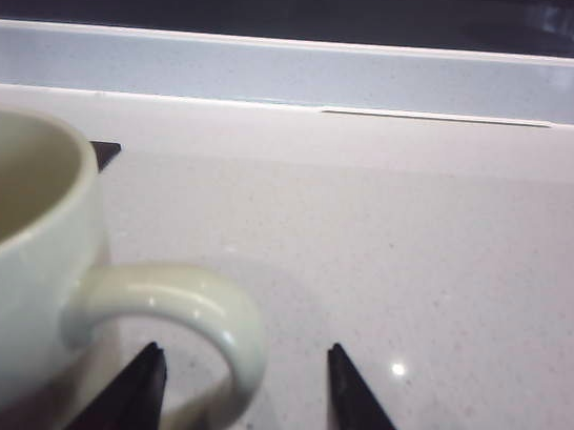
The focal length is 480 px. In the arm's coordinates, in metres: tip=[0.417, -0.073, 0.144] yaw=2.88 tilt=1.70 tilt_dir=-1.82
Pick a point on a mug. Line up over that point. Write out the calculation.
Mug: pixel (37, 285)
Going straight down, the gripper lands at: (249, 362)
Offset right in the picture ≈ -0.037 m
Offset up in the picture ≈ -0.005 m (measured parallel to the ground, though from here the point appears above the landing spot)
Picture right, in the arm's axes = (cos(yaw), sin(yaw)) = (cos(2.88), sin(2.88)) = (-0.966, 0.259)
Picture up, in the arm's axes = (-sin(yaw), cos(yaw)) = (-0.259, -0.966)
Move = offset right * picture right + offset up * picture up = -0.037 * (-0.966, 0.259) + (-0.005) * (-0.259, -0.966) = (0.037, -0.005) m
Target = tip + move = (0.417, -0.073) + (0.037, -0.005) = (0.454, -0.078) m
Length of the move = sqrt(0.037^2 + (-0.005)^2) = 0.037 m
Lined up before the move (within 0.02 m)? 0.037 >= 0.02, so no
